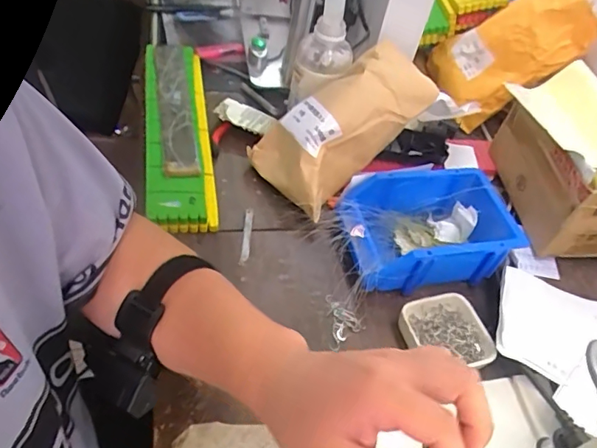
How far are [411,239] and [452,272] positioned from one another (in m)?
0.061

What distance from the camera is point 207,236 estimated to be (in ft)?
1.936

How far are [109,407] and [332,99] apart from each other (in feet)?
1.431

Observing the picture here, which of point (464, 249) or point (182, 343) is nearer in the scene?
point (182, 343)

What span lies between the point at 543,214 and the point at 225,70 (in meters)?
0.501

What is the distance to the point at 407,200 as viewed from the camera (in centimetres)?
62.7

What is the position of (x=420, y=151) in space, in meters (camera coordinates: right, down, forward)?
(0.165, -0.098, 0.699)

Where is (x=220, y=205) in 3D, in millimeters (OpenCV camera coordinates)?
(-96, -23, 636)

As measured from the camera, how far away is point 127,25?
4.014ft

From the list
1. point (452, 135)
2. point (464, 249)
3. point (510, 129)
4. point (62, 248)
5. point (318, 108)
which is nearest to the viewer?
point (62, 248)

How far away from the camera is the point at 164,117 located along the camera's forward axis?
2.195ft

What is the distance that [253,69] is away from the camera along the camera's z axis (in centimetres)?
78.0

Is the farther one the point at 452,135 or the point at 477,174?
the point at 452,135

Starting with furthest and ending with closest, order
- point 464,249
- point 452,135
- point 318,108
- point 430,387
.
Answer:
point 452,135, point 318,108, point 464,249, point 430,387

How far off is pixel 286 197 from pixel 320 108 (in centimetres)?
11.3

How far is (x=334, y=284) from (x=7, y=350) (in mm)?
339

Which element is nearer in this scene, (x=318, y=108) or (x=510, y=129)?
(x=318, y=108)

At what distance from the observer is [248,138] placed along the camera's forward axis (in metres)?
0.693

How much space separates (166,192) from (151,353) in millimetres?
231

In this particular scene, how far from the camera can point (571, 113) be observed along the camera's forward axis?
680mm

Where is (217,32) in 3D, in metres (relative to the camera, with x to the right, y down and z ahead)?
(-0.134, -0.318, 0.854)

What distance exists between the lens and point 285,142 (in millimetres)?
626

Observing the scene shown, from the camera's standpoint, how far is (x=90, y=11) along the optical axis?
1213 mm
